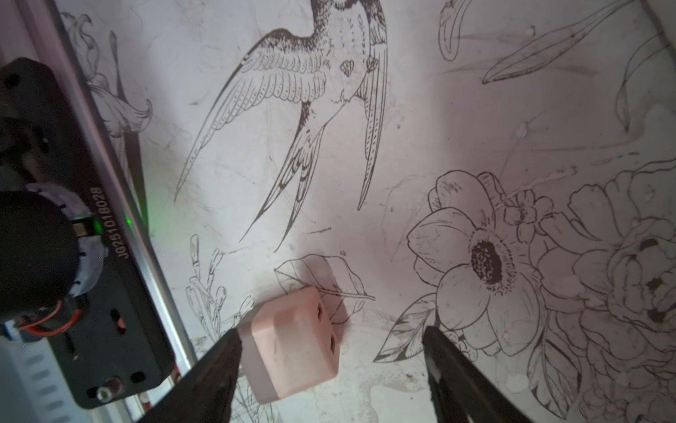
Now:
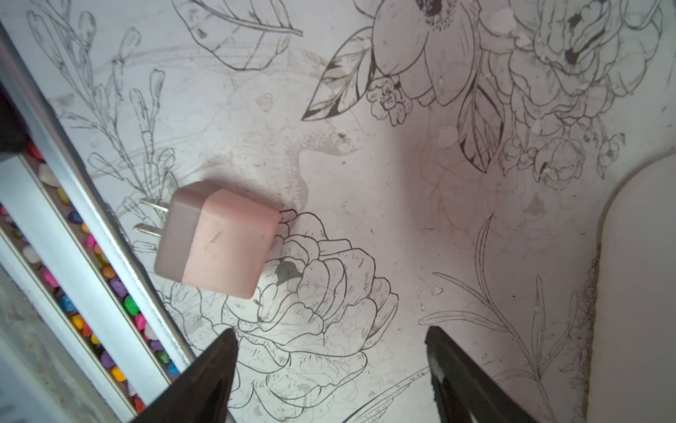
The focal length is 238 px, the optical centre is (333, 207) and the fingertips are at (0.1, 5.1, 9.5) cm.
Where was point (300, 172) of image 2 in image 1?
[371, 403]
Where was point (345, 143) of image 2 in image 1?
[413, 382]
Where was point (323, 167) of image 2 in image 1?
[392, 400]
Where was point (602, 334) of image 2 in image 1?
out of view
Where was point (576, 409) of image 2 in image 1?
out of view
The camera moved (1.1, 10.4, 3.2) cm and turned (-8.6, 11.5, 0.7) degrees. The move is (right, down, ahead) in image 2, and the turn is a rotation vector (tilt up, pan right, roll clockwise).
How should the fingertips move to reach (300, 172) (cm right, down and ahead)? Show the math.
Same point in image 1: (371, 403)
Lens distortion: small, but non-square pixels can throw off triangulation
Depth ≈ 12.7 cm
Right of the camera ≈ -1.7 cm
Down from the camera ≈ -1.7 cm
From the fingertips = (right, down, depth) - fingertips = (-1.7, -1.7, 12.7) - (0.1, 5.1, 9.5) = (-1.8, -6.8, 3.2) cm
Between the fingers? no
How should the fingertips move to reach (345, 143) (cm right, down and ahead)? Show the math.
Same point in image 1: (413, 382)
Lens distortion: small, but non-square pixels can throw off triangulation
Depth ≈ 12.6 cm
Right of the camera ≈ 0.7 cm
Down from the camera ≈ -3.2 cm
From the fingertips = (right, down, depth) - fingertips = (0.7, -3.2, 12.6) - (0.1, 5.1, 9.5) = (0.6, -8.3, 3.1) cm
Between the fingers? no
